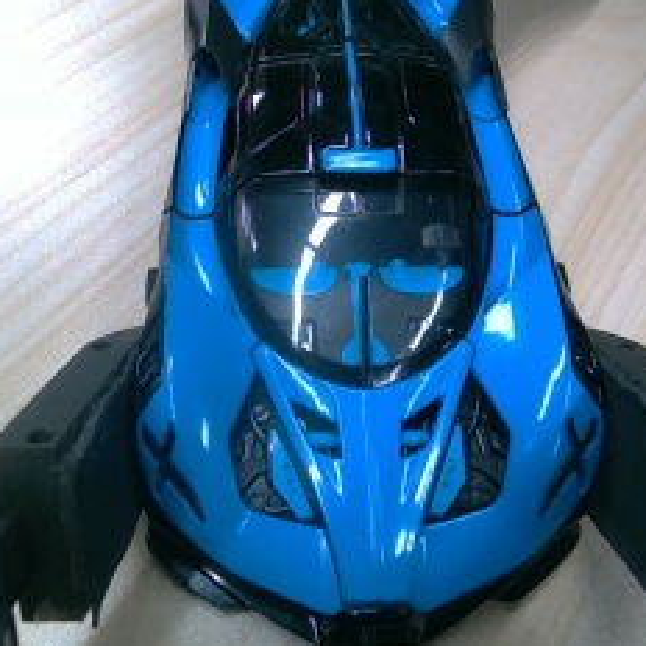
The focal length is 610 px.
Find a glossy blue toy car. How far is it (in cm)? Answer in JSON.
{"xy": [368, 385], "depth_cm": 7.7}
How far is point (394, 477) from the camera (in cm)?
7.4
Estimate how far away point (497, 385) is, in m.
0.08
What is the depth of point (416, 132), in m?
0.09
